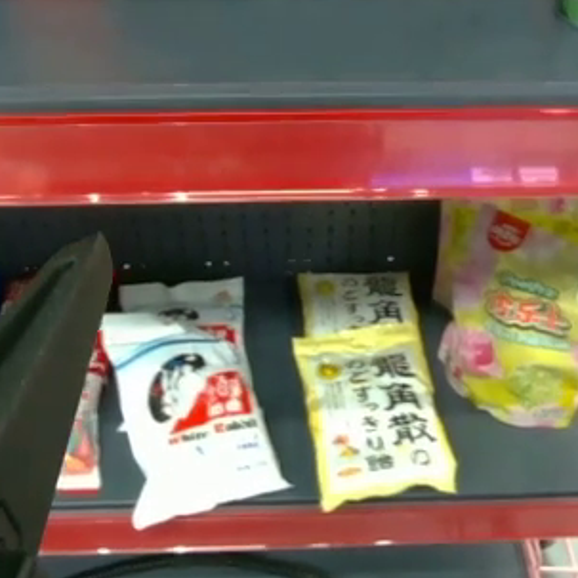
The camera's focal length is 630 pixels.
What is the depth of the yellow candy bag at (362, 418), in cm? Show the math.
Real size ≈ 11.6 cm
Opposite edges: (311, 427), (433, 406)
Apparent size = √((433 - 311)² + (427 - 406)²) = 124 px
Distance from the camera = focal length × real size / apparent size = 630 × 11.6 / 124 = 58.9 cm
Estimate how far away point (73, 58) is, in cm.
29.3
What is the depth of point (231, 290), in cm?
69.3
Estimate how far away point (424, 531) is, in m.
0.551
